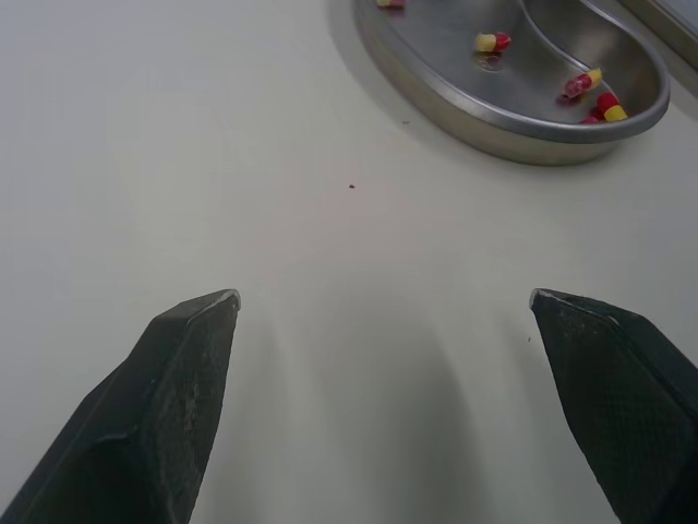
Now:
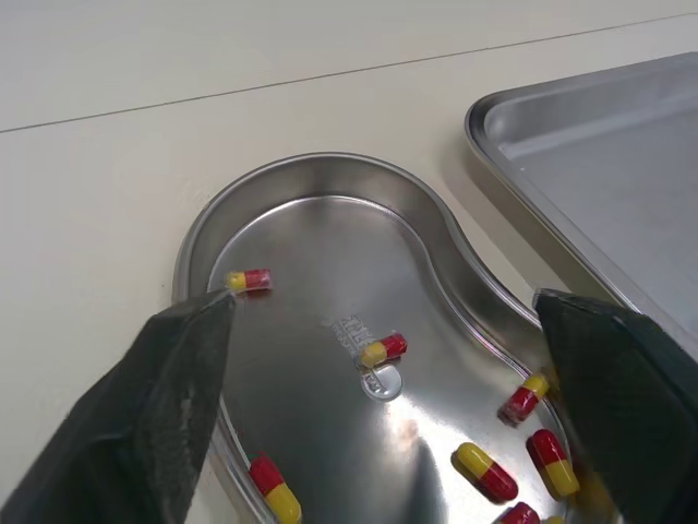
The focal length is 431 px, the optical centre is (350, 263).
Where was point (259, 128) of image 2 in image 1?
out of view
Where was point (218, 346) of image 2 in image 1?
on the gripper
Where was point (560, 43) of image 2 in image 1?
out of view
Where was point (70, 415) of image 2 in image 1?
on the gripper
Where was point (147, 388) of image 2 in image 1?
on the gripper
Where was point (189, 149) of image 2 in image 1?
out of view
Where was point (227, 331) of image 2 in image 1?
on the gripper
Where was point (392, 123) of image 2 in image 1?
out of view
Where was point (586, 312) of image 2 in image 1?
on the gripper
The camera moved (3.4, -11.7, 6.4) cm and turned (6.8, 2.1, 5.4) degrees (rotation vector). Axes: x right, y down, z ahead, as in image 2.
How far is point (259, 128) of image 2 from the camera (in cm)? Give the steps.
Same point in image 1: out of view, so can't triangulate
Depth ≈ 23.2 cm
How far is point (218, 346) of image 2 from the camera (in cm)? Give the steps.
Same point in image 1: it moves with the camera, so can't triangulate
Depth ≈ 8.7 cm
